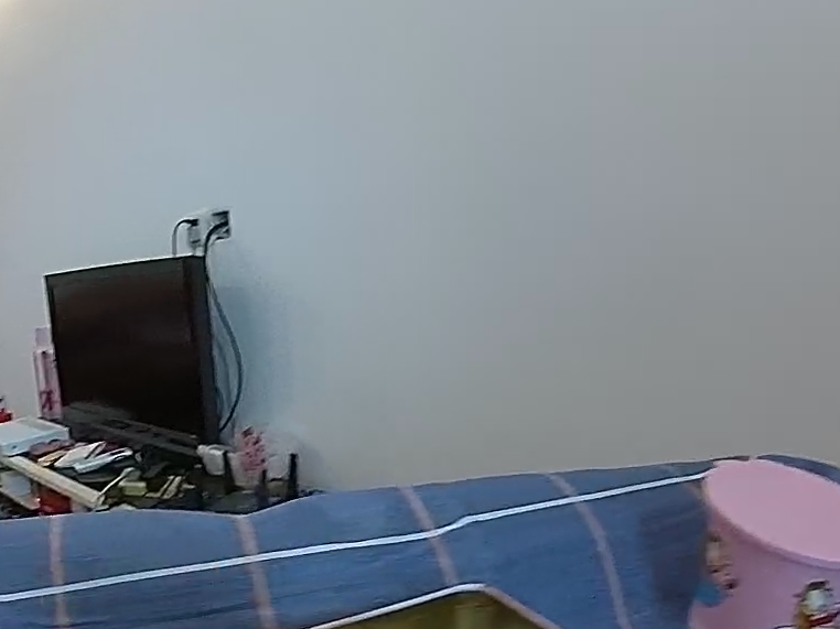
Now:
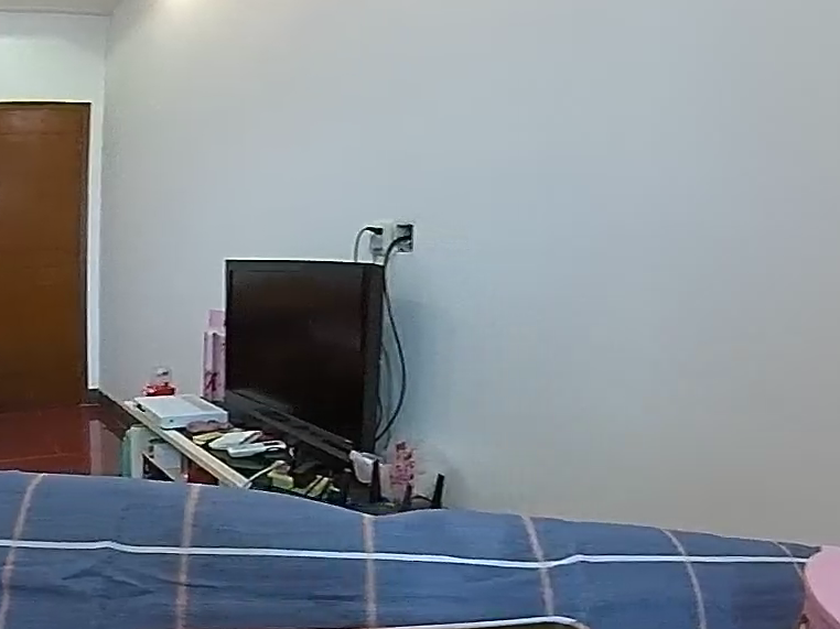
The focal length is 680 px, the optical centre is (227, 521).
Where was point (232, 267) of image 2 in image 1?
[52, 281]
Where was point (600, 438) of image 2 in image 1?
[448, 391]
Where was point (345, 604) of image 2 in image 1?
[238, 613]
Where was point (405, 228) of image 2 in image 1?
[220, 215]
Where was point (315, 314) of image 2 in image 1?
[142, 316]
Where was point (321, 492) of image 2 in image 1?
[176, 493]
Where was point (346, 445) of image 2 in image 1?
[192, 441]
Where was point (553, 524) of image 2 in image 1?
[435, 490]
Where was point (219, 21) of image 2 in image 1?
[15, 35]
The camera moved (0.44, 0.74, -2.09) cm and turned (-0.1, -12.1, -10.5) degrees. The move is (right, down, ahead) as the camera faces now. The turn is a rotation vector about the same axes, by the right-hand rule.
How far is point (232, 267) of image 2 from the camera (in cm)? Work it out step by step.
In image 1: (52, 281)
Lens distortion: too large to triangulate
Depth by eye ≈ 203.2 cm
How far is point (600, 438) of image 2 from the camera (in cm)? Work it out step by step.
In image 1: (448, 391)
Lens distortion: too large to triangulate
Depth by eye ≈ 110.5 cm
